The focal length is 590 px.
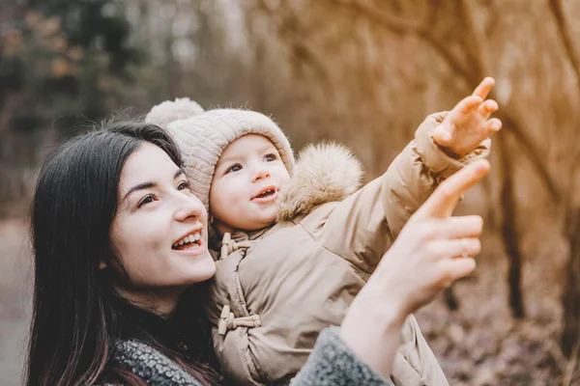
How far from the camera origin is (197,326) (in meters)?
2.36

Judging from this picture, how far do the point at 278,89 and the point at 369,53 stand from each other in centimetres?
861

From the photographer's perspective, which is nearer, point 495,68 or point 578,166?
point 578,166

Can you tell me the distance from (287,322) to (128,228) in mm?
671

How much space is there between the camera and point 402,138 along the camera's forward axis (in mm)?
9781

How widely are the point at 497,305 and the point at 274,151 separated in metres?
7.08

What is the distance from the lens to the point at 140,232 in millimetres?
2092

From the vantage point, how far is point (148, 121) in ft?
9.08

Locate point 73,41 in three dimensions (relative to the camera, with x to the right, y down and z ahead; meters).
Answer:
(-4.66, -3.27, 12.80)

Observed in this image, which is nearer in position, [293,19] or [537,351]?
[537,351]

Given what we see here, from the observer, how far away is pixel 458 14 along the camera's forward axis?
5.62 m

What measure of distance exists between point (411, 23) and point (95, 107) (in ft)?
35.1

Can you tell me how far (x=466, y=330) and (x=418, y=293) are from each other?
6706 mm

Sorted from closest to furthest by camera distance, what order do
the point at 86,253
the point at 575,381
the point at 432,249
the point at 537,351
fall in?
1. the point at 432,249
2. the point at 86,253
3. the point at 575,381
4. the point at 537,351

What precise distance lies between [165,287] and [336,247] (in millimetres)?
731

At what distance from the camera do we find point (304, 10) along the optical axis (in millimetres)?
11766

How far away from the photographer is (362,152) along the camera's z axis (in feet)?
49.4

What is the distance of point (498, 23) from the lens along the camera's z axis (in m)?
8.11

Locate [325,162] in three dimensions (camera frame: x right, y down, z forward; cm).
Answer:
(13, -11, 215)

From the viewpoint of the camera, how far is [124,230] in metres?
2.12

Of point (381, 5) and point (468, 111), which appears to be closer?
point (468, 111)

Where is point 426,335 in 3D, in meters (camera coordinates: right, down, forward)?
(1.77, 1.85, 7.69)

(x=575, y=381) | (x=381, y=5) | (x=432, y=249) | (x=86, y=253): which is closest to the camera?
(x=432, y=249)
